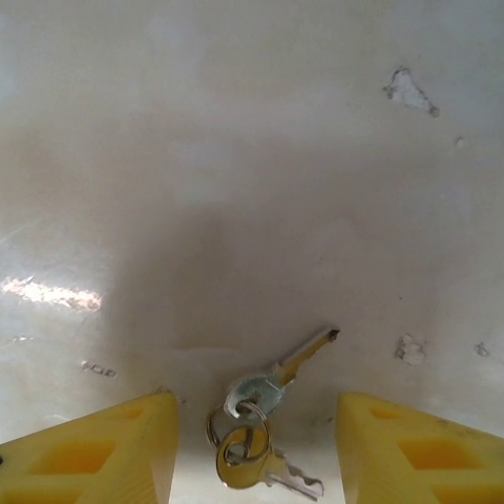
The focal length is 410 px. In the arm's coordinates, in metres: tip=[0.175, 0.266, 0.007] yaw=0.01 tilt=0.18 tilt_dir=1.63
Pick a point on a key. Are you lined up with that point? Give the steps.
Key: pixel (263, 389)
Spot straight below the gripper: (258, 412)
Error right in the picture ≈ 0.001 m
Error up in the picture ≈ 0.007 m
Picture right, in the arm's axes = (cos(yaw), sin(yaw)) = (cos(0.01), sin(0.01)) = (1.000, 0.010)
Picture up, in the arm's axes = (-sin(yaw), cos(yaw)) = (-0.010, 1.000)
Move = error right × picture right + error up × picture up = 0.001 × (1.000, 0.010) + 0.007 × (-0.010, 1.000) = (0.001, 0.007) m
Goal = tip + move = (0.175, 0.266) + (0.001, 0.007) = (0.176, 0.273) m
Length of the move = √(0.001² + 0.007²) = 0.007 m
Lined up (within 0.02 m)? 0.007 < 0.02, so yes
